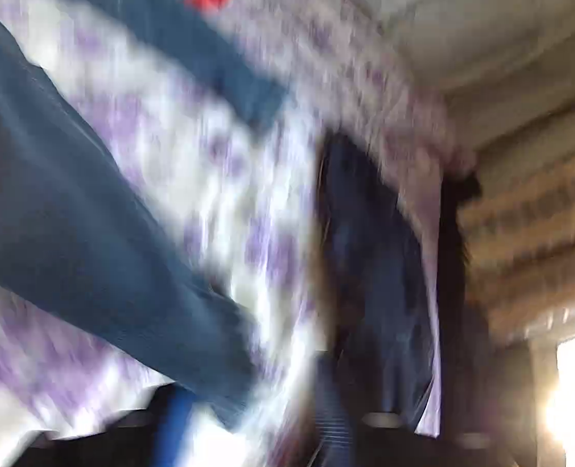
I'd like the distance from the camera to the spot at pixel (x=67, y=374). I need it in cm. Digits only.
9.8
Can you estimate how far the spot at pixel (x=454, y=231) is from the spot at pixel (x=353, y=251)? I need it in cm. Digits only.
43.0
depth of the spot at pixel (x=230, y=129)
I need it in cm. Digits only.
26.6
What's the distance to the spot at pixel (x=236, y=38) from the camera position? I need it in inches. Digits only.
14.4
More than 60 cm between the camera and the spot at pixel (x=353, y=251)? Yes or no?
no
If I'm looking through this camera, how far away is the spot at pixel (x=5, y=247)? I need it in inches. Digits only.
3.4
